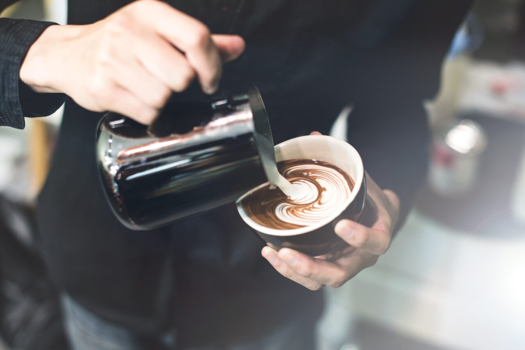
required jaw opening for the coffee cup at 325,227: 82 millimetres
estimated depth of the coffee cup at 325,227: 304 millimetres
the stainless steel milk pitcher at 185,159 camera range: 307 millimetres
